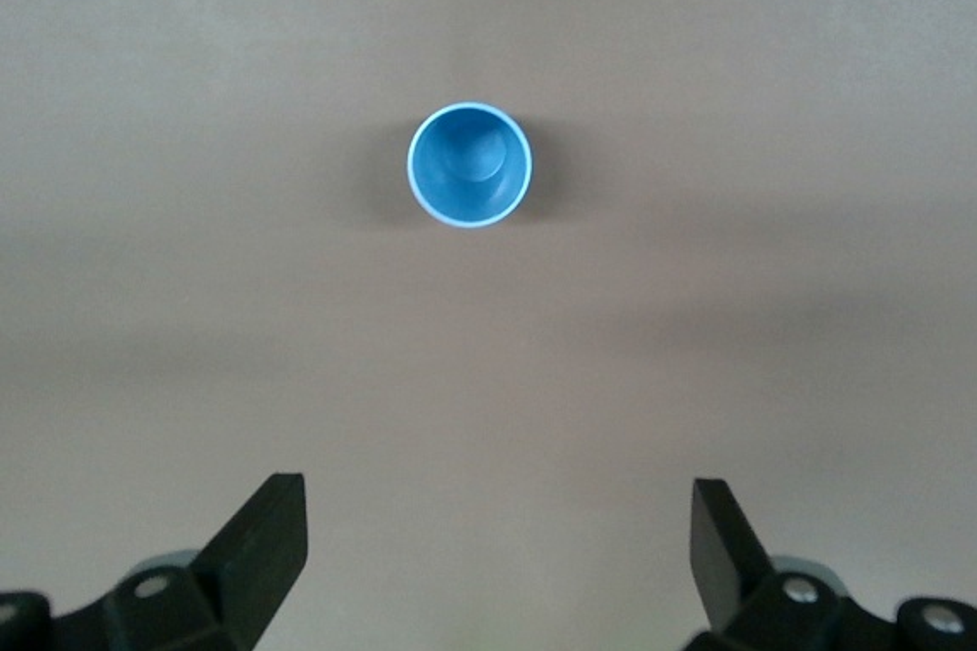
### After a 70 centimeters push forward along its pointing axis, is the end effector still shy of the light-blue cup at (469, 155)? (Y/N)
N.

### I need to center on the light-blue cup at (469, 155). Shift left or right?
Left.

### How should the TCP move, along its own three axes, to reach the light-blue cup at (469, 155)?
4.7 centimeters left, 9.4 centimeters up, 36.8 centimeters forward.

